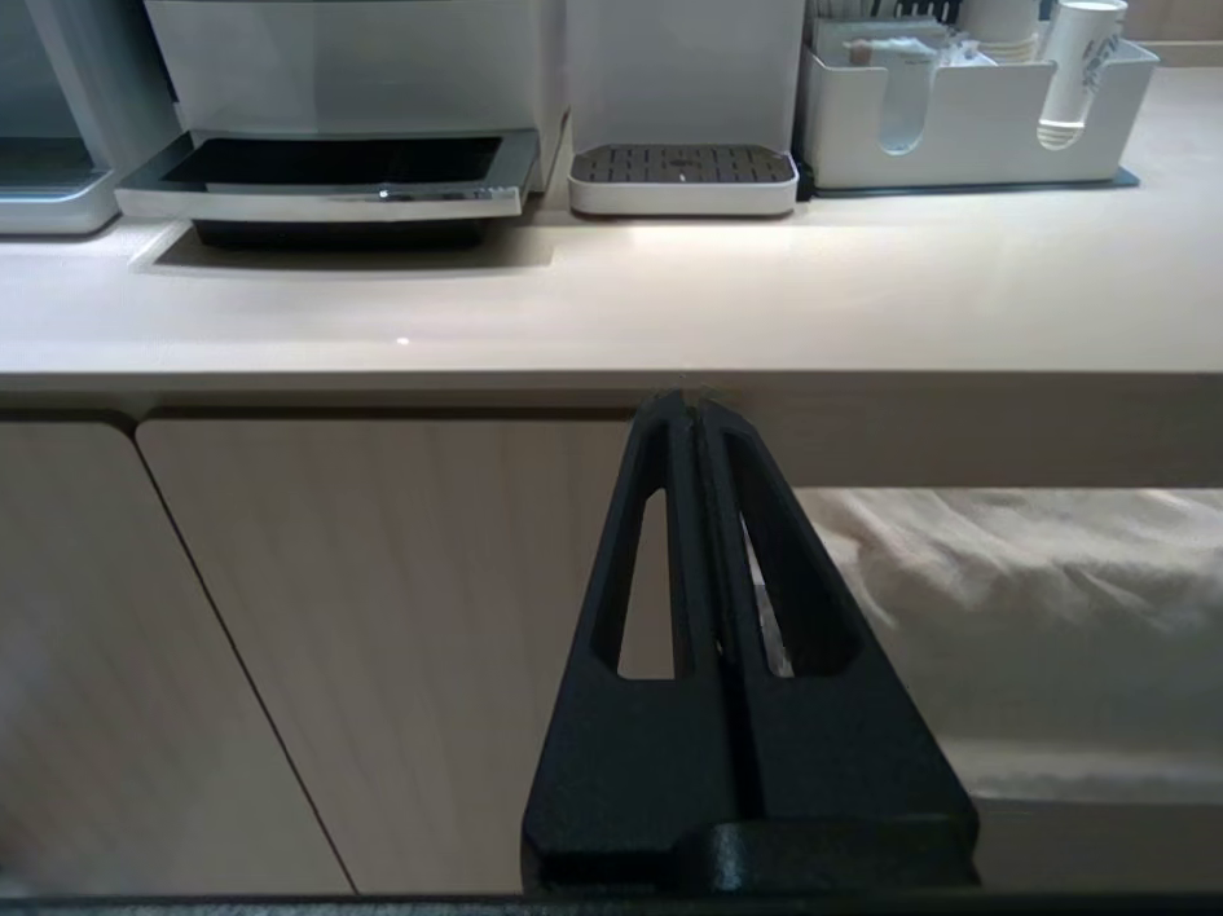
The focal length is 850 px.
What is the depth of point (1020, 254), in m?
0.63
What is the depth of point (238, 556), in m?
0.62
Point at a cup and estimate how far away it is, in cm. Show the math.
Pixel: (1086, 25)
Edges: (1042, 50), (1103, 65)
Size in pixels = √((1103 − 1042)² + (65 − 50)²) = 63 px
Actual size ≈ 4.9 cm
Depth = focal length × actual size / size in pixels = 850 × 4.9 / 63 = 66.1 cm
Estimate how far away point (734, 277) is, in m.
0.60
